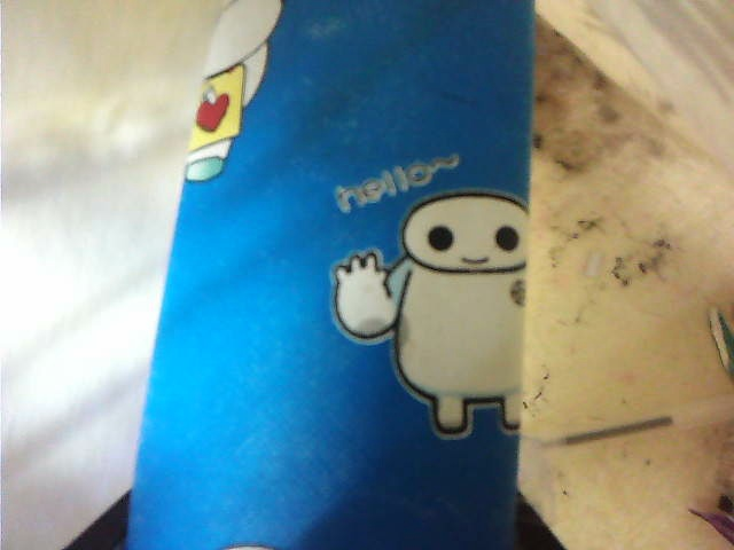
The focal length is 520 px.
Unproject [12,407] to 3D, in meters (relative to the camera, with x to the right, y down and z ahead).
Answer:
(-0.224, 0.083, 0.324)

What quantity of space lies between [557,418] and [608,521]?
1.72 inches

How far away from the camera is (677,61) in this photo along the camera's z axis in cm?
25.2

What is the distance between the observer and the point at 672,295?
23.0 cm

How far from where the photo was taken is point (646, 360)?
226 mm

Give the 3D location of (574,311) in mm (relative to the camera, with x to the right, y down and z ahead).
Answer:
(92, 17, 239)

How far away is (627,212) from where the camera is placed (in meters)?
0.24

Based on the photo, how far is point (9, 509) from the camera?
30.0 cm

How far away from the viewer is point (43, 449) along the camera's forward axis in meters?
0.31

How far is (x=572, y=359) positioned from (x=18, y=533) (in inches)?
12.37

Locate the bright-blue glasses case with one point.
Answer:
[343, 287]

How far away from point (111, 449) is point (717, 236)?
32.6 cm

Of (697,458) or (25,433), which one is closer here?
(697,458)

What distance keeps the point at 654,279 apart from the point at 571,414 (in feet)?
0.23

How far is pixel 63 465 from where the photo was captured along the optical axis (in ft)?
0.99

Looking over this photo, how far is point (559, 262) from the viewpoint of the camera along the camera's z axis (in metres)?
0.25

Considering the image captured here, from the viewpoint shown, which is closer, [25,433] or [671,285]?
[671,285]
